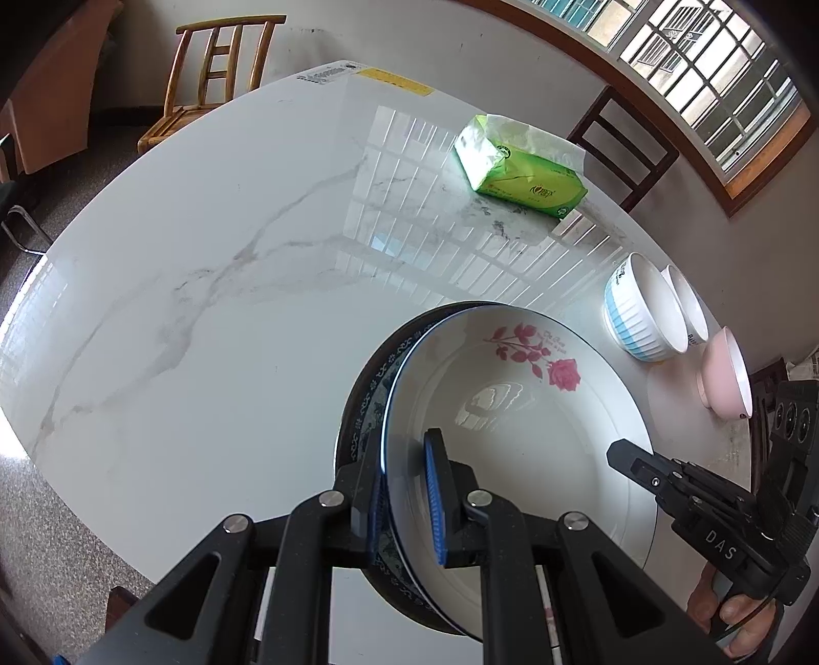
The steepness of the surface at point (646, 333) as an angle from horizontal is 83 degrees.
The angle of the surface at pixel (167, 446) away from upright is 90 degrees.
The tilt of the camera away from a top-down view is 33 degrees.
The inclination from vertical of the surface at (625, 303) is 9 degrees.
